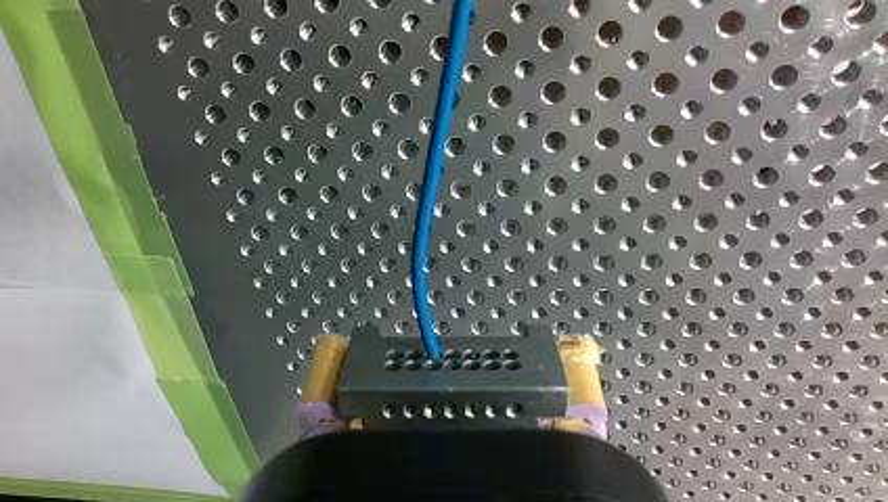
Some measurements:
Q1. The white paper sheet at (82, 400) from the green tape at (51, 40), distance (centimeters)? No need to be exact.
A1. 25 cm

